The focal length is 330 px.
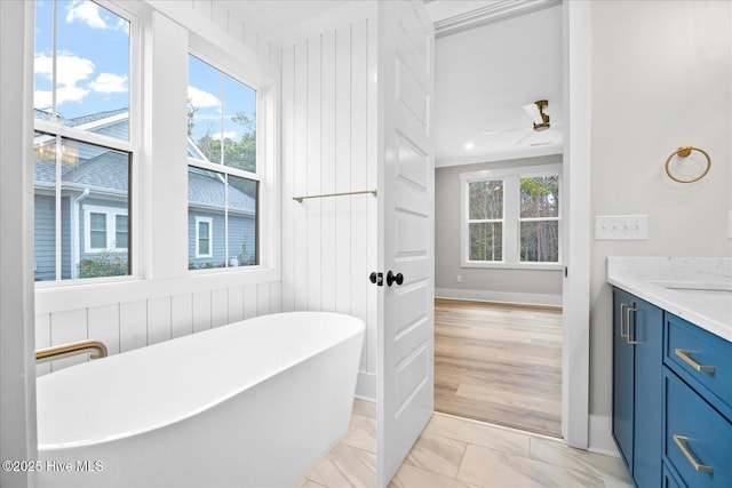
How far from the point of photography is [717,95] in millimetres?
1496

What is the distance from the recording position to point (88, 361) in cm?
150

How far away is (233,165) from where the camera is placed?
2480 mm

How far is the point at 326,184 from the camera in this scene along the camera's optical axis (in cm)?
251

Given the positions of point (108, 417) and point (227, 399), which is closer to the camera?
point (227, 399)

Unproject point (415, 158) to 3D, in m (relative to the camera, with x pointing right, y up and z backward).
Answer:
(0.26, 0.44, -1.70)

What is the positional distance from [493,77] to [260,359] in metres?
3.24

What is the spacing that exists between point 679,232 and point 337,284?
1946mm

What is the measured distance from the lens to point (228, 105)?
2.43m

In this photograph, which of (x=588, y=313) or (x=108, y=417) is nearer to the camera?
(x=108, y=417)

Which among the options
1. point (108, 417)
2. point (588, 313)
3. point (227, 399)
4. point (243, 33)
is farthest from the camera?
point (243, 33)

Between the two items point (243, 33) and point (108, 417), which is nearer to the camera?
point (108, 417)

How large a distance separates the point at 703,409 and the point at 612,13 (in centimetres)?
180

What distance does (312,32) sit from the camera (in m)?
2.49

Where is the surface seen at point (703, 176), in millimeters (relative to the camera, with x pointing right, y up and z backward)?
(1544, 308, -1517)

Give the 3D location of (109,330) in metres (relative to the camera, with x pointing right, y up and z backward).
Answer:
(-1.27, -0.43, -1.64)

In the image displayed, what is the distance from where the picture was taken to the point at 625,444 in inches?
56.8

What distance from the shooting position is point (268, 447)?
126cm

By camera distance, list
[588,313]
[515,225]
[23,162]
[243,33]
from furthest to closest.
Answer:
[515,225] > [243,33] > [588,313] > [23,162]

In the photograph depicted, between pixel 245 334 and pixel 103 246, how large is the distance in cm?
90

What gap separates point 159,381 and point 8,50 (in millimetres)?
1745

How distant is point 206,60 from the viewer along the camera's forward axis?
222 centimetres

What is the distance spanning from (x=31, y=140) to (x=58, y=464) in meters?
0.91
